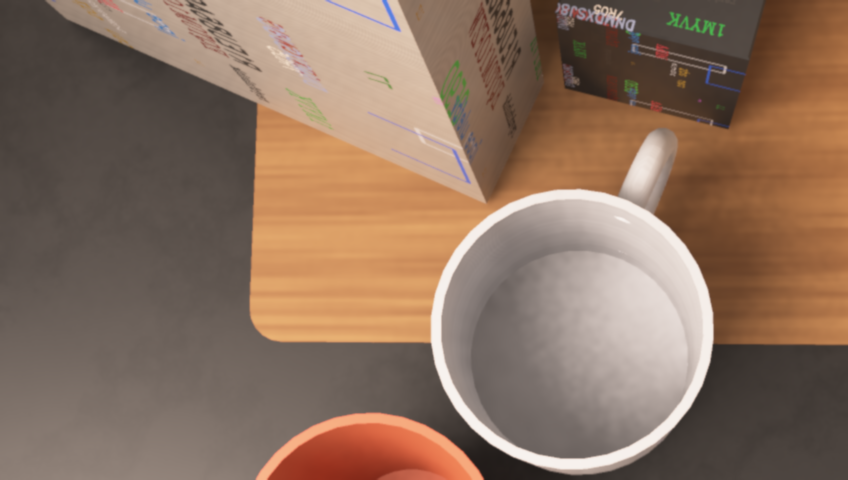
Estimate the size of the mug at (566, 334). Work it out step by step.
Real span ≈ 8.7 cm
Opposite edges: (448, 394), (698, 268)
Span in the image = √((698 - 448)² + (394 - 268)²) = 280 px
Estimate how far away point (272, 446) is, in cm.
57.1
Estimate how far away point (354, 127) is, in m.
0.543
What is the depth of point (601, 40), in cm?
50.4
